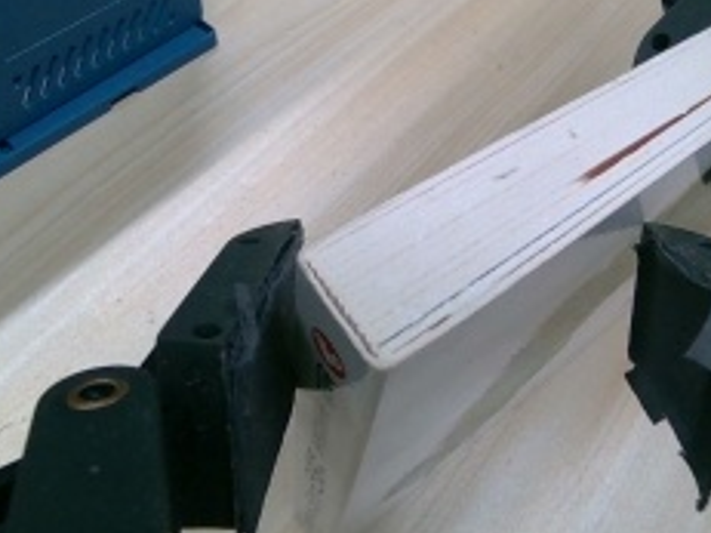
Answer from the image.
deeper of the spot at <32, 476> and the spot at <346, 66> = the spot at <346, 66>
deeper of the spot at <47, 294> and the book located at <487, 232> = the spot at <47, 294>
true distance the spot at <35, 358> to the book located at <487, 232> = 15.7 cm
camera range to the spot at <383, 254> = 7.9 cm
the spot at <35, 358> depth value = 19.3 cm
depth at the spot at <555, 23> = 28.4 cm
